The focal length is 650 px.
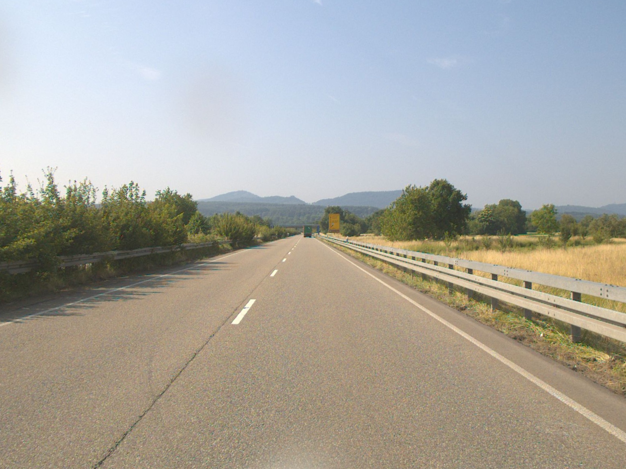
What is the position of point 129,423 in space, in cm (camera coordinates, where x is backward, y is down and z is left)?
(-525, 144, 147)

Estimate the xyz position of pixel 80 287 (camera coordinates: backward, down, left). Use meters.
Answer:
(-18.12, 1.39, 6.43)

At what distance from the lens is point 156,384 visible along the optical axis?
259 inches

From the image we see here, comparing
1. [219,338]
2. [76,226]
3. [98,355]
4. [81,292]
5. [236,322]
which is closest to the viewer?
[98,355]

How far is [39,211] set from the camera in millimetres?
15555

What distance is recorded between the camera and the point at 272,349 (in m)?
8.53

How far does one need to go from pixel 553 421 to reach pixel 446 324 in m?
5.66

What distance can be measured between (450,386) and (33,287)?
40.5 ft

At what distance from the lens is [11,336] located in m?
9.39

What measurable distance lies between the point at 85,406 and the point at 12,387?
3.76 feet

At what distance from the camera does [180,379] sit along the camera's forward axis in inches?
268

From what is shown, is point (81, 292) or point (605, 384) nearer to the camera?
point (605, 384)

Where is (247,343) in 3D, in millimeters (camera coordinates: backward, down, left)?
(-8940, 1426, 897)

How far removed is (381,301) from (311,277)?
7.82m

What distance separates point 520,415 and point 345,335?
4.38m

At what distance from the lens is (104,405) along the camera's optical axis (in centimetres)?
574

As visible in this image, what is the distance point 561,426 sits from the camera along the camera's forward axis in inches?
209

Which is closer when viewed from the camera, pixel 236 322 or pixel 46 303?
pixel 236 322

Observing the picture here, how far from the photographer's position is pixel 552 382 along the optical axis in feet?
22.7

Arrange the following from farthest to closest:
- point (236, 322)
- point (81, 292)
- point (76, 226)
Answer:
point (76, 226)
point (81, 292)
point (236, 322)

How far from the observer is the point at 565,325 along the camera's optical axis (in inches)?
398

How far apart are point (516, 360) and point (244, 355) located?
340cm

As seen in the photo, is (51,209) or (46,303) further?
(51,209)
